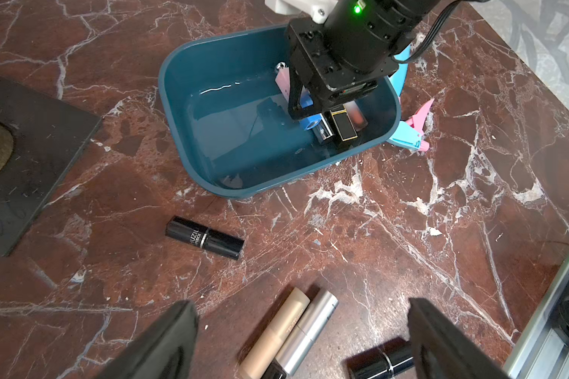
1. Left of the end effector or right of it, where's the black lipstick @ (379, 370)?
right
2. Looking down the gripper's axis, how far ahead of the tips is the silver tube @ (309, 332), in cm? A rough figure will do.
about 9cm
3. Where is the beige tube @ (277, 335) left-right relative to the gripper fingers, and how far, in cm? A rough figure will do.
left 2cm
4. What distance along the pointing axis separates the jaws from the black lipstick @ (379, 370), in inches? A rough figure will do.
about 3in
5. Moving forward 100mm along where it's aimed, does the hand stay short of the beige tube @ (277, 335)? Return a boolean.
false
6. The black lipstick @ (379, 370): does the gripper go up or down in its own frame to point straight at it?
down
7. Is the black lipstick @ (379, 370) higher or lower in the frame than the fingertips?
lower
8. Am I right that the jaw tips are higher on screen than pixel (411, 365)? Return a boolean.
true
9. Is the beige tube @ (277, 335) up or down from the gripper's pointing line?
down
